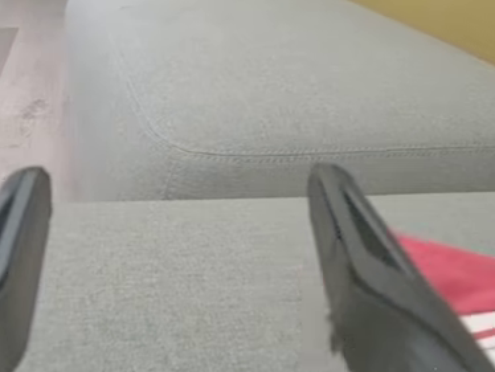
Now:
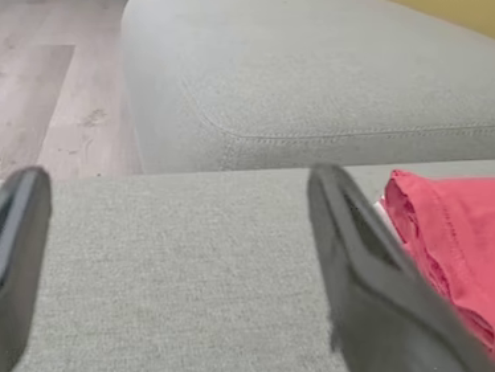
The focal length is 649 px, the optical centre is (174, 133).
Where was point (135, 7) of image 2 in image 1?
out of view
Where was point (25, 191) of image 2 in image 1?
on the gripper
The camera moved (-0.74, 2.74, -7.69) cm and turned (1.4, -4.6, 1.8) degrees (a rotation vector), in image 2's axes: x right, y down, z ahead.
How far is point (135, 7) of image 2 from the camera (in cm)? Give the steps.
Same point in image 1: out of view, so can't triangulate
Estimated depth ≈ 142.6 cm
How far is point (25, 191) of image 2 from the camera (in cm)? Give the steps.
Same point in image 1: it moves with the camera, so can't triangulate
Estimated depth ≈ 9.5 cm
